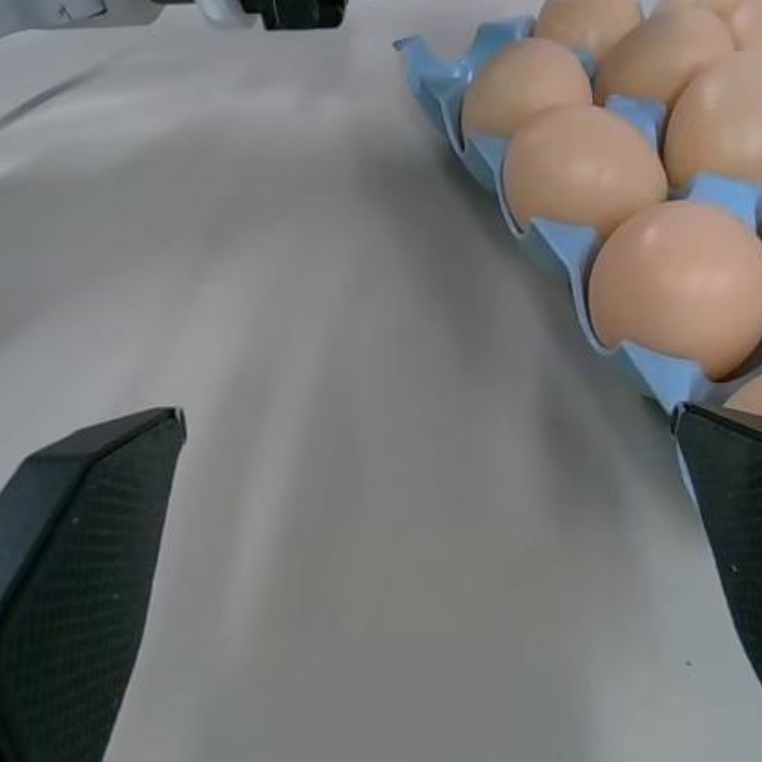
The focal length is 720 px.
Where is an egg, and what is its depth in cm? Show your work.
Pixel: (680, 281)
Endpoints: (662, 353), (708, 205)
Size in pixels = sqrt((708 - 662)^2 + (353 - 205)^2) = 155 px
Actual size: about 3.6 cm
Distance = focal length * actual size / size in pixels = 720 * 3.6 / 155 = 16.7 cm
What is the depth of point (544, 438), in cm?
17.8
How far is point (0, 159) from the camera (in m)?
0.30
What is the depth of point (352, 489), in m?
0.17
